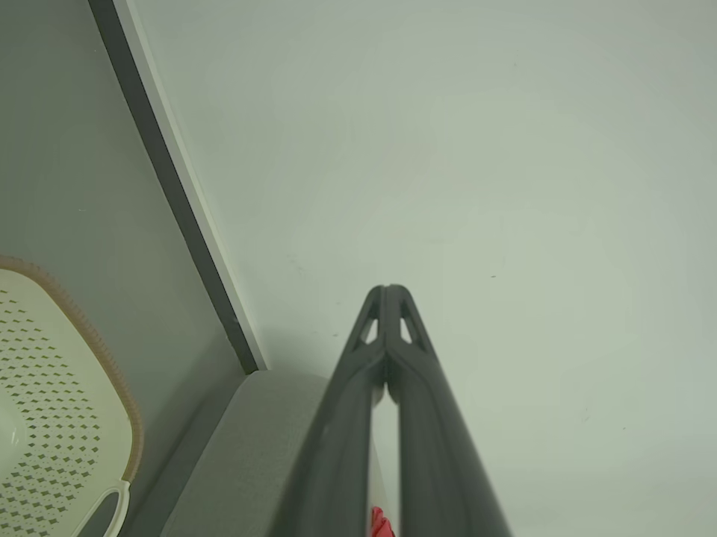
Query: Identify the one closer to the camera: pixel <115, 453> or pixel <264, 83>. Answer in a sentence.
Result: Pixel <115, 453> is closer to the camera.
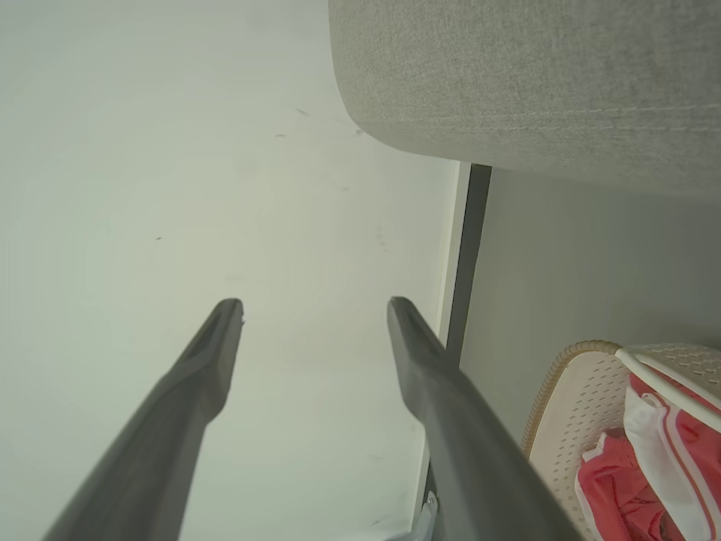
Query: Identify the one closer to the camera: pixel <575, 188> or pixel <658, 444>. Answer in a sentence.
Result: Pixel <658, 444> is closer to the camera.
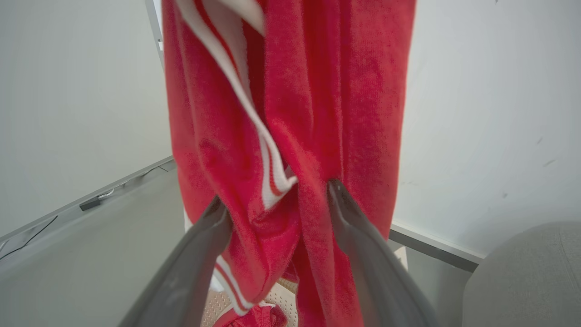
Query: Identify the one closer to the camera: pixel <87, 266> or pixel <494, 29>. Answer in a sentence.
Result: Pixel <494, 29> is closer to the camera.
